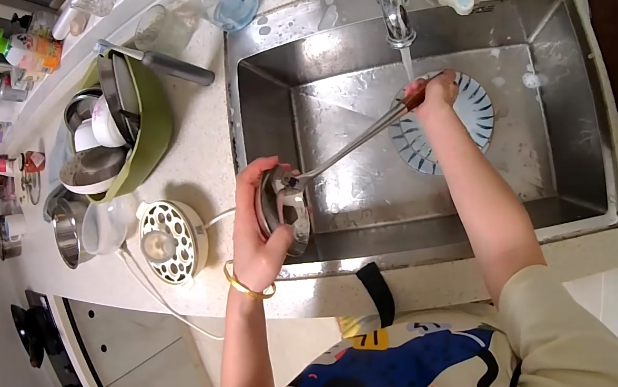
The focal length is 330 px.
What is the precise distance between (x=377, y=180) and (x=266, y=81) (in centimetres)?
30.3

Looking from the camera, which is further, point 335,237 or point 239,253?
point 335,237

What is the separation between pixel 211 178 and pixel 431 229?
1.442 feet

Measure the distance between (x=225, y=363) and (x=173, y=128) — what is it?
1.428ft

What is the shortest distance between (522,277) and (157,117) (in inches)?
22.25

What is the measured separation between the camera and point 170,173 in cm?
61.2

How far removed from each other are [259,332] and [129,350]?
1703mm

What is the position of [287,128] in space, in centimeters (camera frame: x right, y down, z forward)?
(-4.9, -14.0, 70.1)

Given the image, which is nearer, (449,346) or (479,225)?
(449,346)

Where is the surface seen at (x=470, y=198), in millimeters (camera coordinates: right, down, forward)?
(175, 6, 325)

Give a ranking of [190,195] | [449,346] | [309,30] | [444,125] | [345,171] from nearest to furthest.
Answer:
[449,346] < [444,125] < [309,30] < [190,195] < [345,171]

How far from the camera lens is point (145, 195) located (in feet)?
2.159

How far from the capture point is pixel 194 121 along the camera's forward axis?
571 millimetres

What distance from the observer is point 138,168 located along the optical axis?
53.5 centimetres

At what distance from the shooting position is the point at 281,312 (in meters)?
0.543

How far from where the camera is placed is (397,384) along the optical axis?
0.865ft

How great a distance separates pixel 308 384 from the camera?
0.878ft

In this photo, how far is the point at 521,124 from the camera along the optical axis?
549mm

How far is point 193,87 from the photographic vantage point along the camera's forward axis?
569mm

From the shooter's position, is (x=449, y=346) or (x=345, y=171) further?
(x=345, y=171)

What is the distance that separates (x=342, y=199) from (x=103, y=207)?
59.9cm

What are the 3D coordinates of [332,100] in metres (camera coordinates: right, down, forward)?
(0.047, -0.201, 0.688)

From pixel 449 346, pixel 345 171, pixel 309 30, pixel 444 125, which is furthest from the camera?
pixel 345 171
